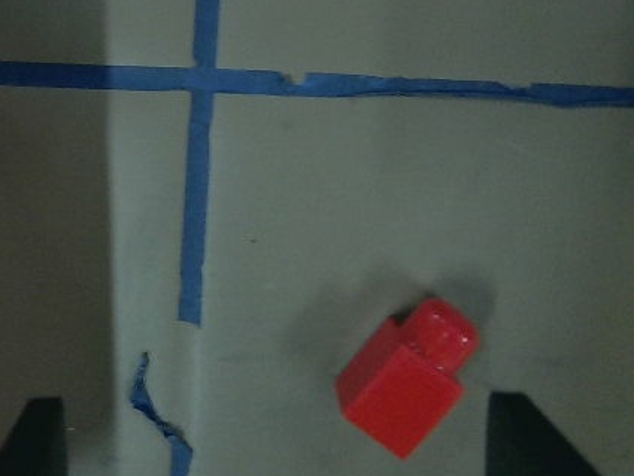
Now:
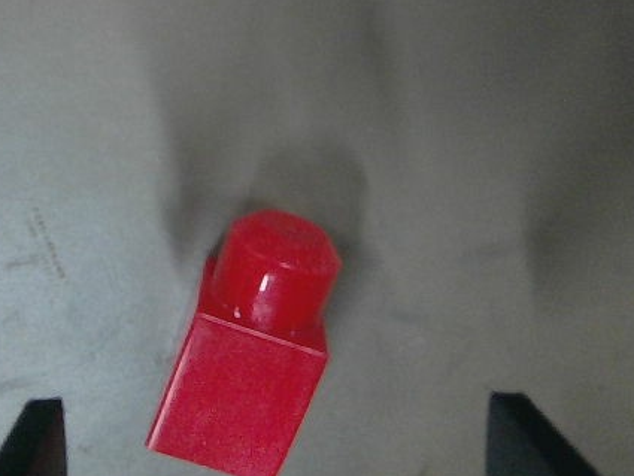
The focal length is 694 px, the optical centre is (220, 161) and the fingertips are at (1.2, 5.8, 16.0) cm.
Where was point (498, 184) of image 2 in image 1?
[571, 325]
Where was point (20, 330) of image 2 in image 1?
[256, 326]
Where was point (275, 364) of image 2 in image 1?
[433, 387]
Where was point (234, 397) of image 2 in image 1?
[404, 399]
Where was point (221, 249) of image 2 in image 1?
[414, 311]
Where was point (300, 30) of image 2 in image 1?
[489, 205]
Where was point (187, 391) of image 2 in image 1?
[379, 387]
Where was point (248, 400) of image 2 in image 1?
[411, 403]
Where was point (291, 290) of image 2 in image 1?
[454, 346]
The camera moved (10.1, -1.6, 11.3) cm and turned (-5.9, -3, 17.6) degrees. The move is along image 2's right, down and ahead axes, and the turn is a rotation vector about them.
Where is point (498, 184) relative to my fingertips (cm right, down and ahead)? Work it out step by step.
Same point in image 1: (571, 325)
Lens distortion: small
Corrected for the turn = (571, 325) rotated by (5.9, 3, -17.6) degrees = (637, 135)
Disparity in x = 637 - 498 = 139 px
Pixels from centre = 637 - 220 = 417 px
Depth = (focal length * move right - pixels from centre * move ahead) / disparity = (694 * 10.1 - 417 * 11.3) / 139 = (7009.4 - 4712.1) / 139 = 2297.3 / 139 = 16.5 cm
Right of the camera = (x - centre x) * depth / focal length = (498 - 220) * 16.5 / 694 = 6.6 cm
Down from the camera = (y - centre y) * depth / focal length = (184 - 161) * 16.5 / 694 = 0.5 cm
From the fingertips = (right, down, depth) - fingertips = (6.6, 0.5, 16.5) - (1.2, 5.8, 16.0) = (5.4, -5.3, 0.5) cm
If I closed now, would that point be between the fingertips? no
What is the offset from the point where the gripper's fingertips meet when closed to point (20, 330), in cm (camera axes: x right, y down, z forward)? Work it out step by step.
Same point in image 1: (256, 326)
Lens distortion: small
Corrected for the turn = (256, 326) rotated by (5.9, 3, -17.6) degrees = (328, 230)
Disparity in x = 328 - 20 = 308 px
Pixels from centre = 328 - 220 = 108 px
Depth = (focal length * move right - pixels from centre * move ahead) / disparity = (694 * 10.1 - 108 * 11.3) / 308 = (7009.4 - 1220.4) / 308 = 5789 / 308 = 18.8 cm
Right of the camera = (x - centre x) * depth / focal length = (20 - 220) * 18.8 / 694 = -5.4 cm
Down from the camera = (y - centre y) * depth / focal length = (330 - 161) * 18.8 / 694 = 4.6 cm
From the fingertips = (right, down, depth) - fingertips = (-5.4, 4.6, 18.8) - (1.2, 5.8, 16.0) = (-6.6, -1.2, 2.8) cm
If I closed now, would that point be between the fingertips? no
